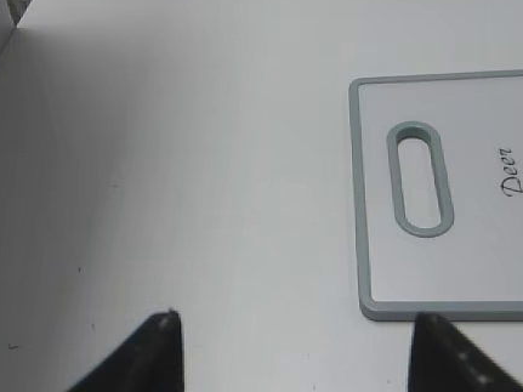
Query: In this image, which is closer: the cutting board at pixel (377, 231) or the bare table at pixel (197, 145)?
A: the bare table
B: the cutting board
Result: B
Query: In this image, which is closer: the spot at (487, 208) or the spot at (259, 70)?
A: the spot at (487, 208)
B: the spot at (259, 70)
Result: A
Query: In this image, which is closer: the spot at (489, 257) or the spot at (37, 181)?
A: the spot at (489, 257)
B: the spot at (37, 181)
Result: A
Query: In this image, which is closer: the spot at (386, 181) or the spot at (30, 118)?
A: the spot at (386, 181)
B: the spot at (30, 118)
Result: A
